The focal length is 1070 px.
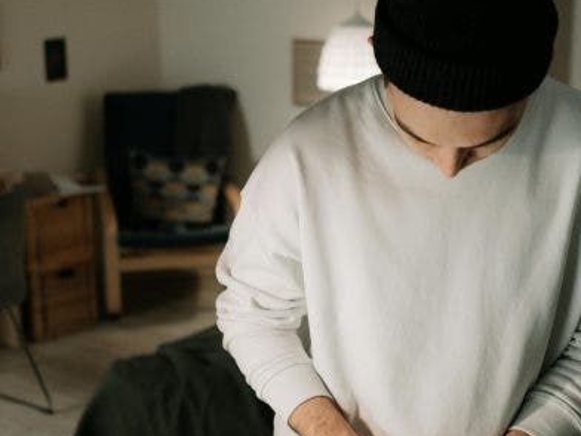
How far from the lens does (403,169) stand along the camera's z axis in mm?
1218

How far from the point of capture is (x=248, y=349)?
1.29 meters

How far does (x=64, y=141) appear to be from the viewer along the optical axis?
5.65 meters

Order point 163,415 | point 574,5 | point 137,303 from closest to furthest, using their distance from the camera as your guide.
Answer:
point 163,415 < point 574,5 < point 137,303

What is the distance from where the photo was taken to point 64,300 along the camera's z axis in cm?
493

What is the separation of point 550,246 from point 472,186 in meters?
0.11

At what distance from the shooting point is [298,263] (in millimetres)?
1284

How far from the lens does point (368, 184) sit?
1227 millimetres

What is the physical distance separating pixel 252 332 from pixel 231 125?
4.53 meters

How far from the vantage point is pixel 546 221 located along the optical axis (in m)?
1.22

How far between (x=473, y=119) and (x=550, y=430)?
0.39 metres

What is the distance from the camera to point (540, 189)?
122cm

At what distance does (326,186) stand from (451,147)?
6.2 inches

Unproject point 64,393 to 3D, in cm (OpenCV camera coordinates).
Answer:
(-92, 71, 433)

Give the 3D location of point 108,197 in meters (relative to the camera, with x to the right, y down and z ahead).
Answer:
(-0.88, -0.10, 5.17)

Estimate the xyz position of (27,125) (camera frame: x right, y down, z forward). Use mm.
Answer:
(-1343, -473, 5422)

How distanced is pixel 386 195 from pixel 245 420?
1.99 meters

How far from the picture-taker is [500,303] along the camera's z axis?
1.22 meters

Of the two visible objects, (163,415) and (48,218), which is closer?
(163,415)

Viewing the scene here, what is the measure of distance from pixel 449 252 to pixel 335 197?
0.47 ft

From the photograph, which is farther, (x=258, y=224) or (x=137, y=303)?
(x=137, y=303)

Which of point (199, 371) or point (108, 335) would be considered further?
point (108, 335)

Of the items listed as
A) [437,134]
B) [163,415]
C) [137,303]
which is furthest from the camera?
[137,303]
